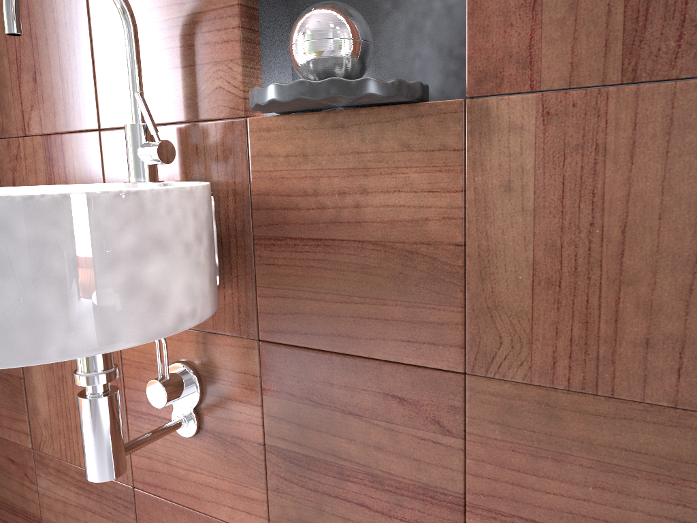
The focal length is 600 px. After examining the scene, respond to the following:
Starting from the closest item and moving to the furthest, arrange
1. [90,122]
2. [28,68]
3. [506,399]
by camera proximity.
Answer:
1. [506,399]
2. [90,122]
3. [28,68]

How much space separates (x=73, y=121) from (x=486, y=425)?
83 cm

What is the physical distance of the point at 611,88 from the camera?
59 centimetres

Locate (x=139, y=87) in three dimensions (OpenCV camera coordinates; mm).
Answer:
(-298, -247, 859)

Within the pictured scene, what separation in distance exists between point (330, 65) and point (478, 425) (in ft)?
1.49

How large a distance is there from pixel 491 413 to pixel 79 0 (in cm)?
89

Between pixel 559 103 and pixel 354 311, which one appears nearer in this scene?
pixel 559 103

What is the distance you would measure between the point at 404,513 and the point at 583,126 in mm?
528

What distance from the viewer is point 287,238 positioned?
82 cm

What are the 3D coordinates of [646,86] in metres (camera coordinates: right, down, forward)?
(0.28, -0.17, 0.57)

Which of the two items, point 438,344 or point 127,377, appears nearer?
point 438,344

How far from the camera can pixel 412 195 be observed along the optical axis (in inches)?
28.2

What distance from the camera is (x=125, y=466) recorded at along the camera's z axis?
0.86 m

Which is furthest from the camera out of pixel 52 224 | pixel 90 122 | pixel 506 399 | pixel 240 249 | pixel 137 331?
pixel 90 122

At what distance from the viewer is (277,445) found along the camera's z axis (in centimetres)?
89

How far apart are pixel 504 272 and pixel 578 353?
11cm

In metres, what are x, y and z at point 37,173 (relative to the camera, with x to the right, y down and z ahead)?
(-0.57, -0.16, 1.10)

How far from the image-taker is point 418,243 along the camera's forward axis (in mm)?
722

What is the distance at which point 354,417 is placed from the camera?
811 mm

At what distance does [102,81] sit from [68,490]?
80 cm

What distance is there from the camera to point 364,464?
814 mm

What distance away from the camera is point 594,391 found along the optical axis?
0.64 m

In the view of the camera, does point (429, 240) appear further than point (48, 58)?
No
